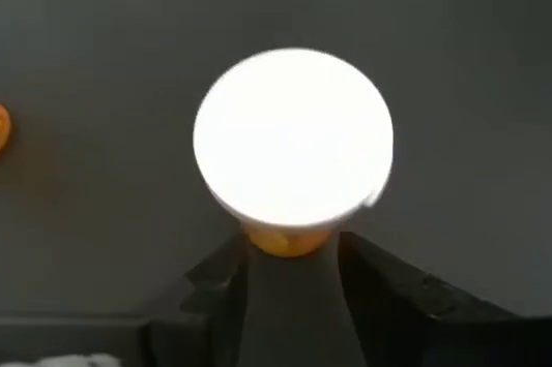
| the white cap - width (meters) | 0.045 |
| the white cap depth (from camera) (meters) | 0.076 |
